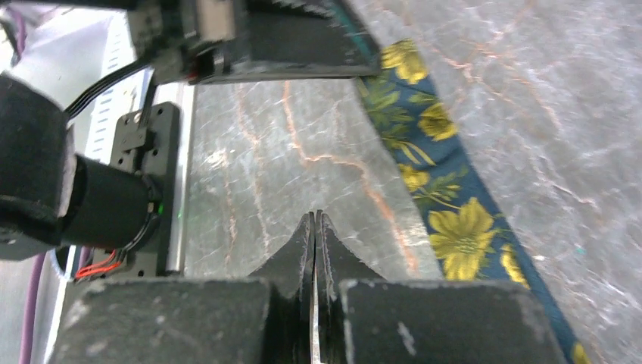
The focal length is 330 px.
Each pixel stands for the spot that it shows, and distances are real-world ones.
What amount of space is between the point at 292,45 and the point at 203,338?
0.370 ft

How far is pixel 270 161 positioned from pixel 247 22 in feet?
0.46

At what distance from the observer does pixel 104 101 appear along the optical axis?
0.34 m

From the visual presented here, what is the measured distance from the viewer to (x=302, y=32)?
12.5cm

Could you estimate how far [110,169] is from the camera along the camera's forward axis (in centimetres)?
23.3

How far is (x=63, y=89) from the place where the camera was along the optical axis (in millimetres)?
378

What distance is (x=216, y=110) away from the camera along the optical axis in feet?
0.92

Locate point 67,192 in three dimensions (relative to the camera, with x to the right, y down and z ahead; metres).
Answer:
(-0.143, 0.006, 0.184)

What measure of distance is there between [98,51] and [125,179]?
9.01 inches

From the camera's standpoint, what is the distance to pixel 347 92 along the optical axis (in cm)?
23.9

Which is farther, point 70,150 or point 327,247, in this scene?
point 70,150

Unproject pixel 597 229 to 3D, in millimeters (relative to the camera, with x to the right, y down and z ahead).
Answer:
(140, 23, 163)

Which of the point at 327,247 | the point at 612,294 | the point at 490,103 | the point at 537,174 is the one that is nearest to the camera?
the point at 327,247

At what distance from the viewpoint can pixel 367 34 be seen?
14.5 centimetres

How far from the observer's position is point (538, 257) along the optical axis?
16.8 cm

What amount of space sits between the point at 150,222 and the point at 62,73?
0.911 feet

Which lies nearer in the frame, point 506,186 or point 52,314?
point 506,186

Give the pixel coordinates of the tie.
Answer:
[454, 227]
